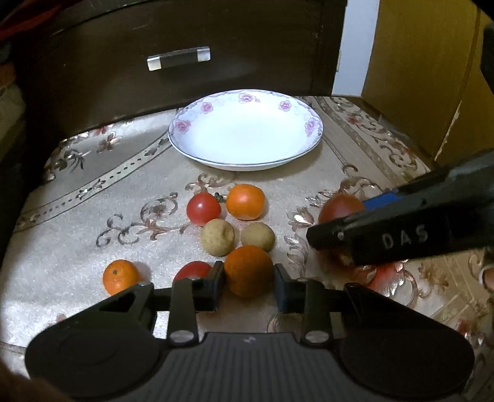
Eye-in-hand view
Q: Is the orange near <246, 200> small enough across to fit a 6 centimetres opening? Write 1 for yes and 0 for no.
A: 1
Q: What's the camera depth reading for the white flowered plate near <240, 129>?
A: around 28.6 centimetres
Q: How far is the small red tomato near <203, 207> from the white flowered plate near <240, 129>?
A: around 14.8 centimetres
